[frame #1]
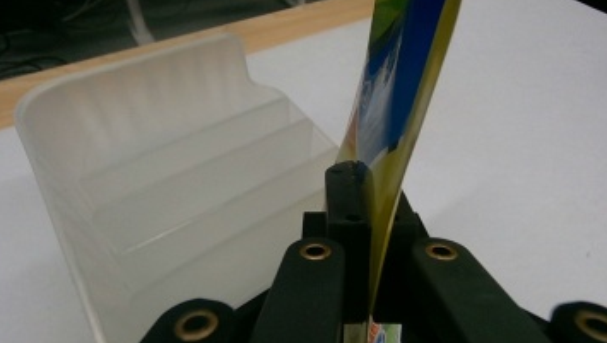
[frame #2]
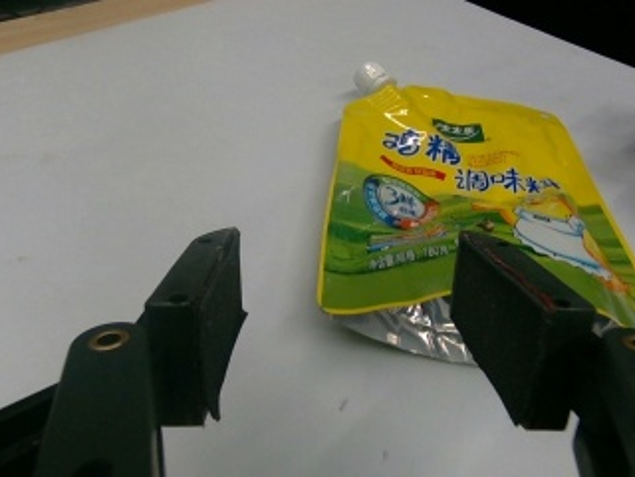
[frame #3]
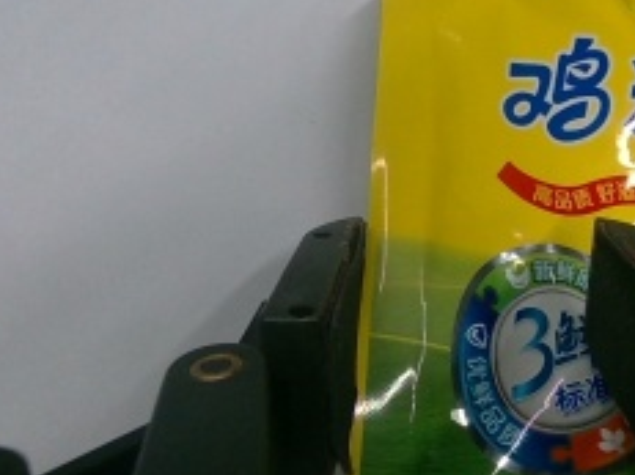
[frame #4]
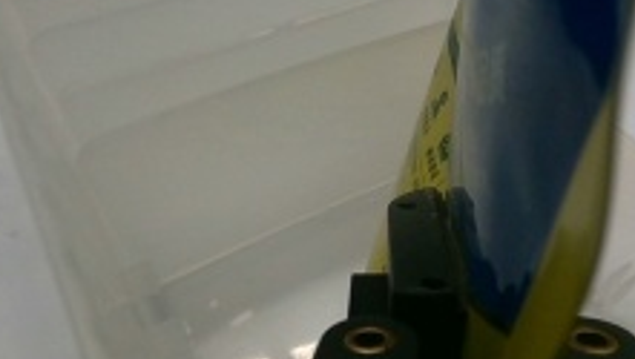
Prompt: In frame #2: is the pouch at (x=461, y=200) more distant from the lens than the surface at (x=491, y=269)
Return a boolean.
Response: True

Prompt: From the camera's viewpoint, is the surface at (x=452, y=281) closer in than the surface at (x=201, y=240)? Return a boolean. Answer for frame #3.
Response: True

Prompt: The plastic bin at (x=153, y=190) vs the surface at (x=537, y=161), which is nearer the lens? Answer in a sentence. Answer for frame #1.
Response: Of the plastic bin at (x=153, y=190) and the surface at (x=537, y=161), the lower depth value goes to the plastic bin at (x=153, y=190).

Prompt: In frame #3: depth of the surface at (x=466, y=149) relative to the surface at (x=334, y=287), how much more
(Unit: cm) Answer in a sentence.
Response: Behind the surface at (x=334, y=287), at a greater camera distance, sits the surface at (x=466, y=149), by 3 centimetres.

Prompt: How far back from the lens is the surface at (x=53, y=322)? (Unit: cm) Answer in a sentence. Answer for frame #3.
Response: The surface at (x=53, y=322) sits 12 centimetres from the camera.

